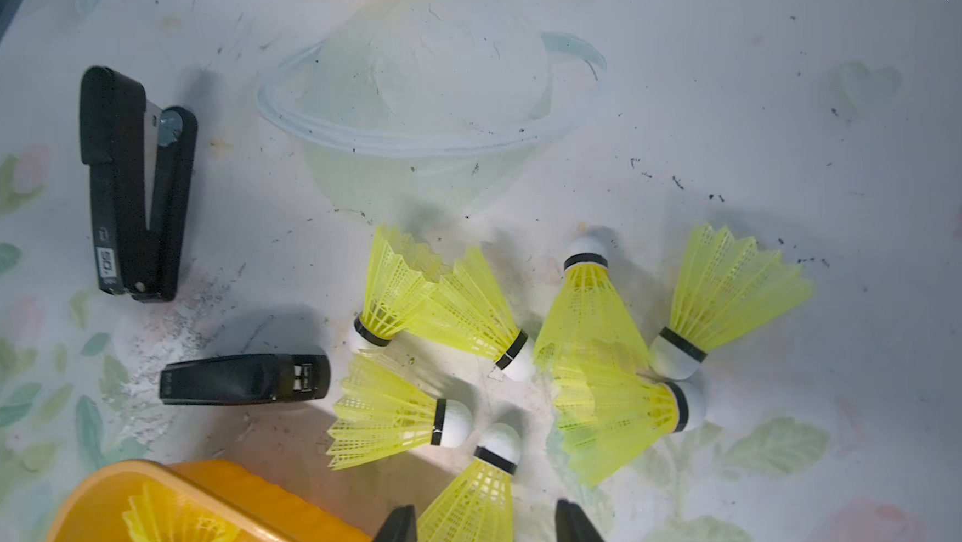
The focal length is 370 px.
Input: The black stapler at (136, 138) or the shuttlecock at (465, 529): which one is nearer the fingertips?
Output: shuttlecock
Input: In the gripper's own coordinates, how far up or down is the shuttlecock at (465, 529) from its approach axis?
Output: down 10.9 cm
